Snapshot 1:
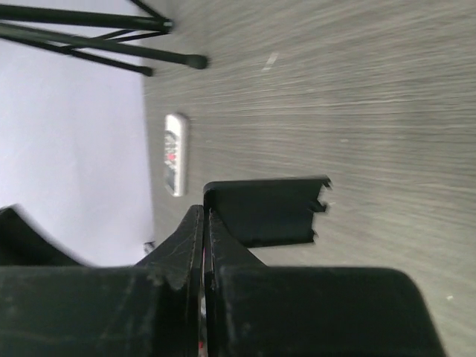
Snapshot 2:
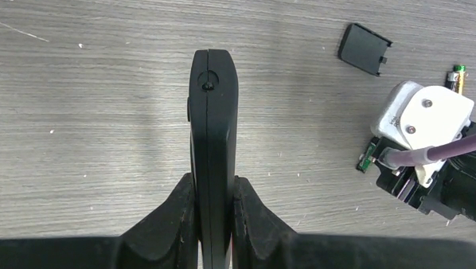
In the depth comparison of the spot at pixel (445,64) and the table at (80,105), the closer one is the table at (80,105).
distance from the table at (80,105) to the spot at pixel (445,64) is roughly 15.7 inches
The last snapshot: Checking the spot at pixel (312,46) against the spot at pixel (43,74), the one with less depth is the spot at pixel (43,74).
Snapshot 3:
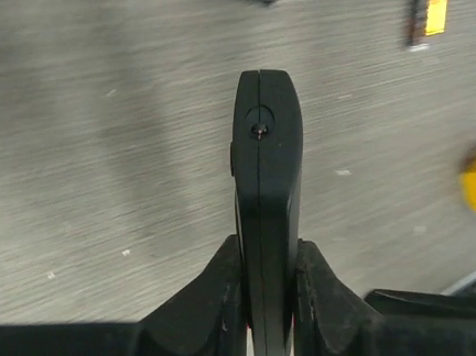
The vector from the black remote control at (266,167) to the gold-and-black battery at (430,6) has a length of 9.4 inches.
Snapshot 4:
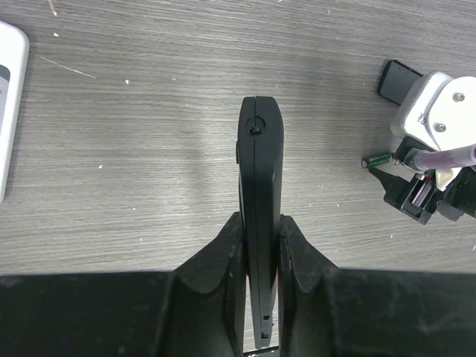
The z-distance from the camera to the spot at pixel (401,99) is 13.1 inches.
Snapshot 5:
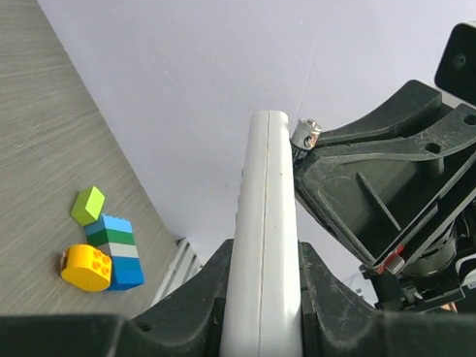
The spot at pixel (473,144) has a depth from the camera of 8.3 inches.
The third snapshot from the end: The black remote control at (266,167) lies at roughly 3.5 inches from the camera.
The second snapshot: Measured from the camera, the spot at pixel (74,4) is 10.2 inches away.
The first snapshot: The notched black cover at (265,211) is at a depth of 5.6 inches.
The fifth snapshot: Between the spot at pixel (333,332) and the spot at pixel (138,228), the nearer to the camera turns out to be the spot at pixel (333,332).
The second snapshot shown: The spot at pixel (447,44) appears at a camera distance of 16.1 inches.
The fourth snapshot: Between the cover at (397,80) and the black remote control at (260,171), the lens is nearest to the black remote control.
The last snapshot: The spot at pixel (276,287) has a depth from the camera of 3.5 inches.
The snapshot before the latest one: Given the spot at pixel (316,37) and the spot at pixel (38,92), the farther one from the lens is the spot at pixel (316,37).
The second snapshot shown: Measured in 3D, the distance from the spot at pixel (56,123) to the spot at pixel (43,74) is 1.5 inches.
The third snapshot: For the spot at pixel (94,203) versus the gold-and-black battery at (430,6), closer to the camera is the spot at pixel (94,203).
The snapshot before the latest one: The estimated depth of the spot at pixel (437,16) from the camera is 12.7 inches.
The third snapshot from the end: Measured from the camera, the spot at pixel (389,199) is 13.4 inches away.
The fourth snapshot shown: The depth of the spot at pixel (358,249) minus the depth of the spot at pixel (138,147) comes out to 3.6 inches.
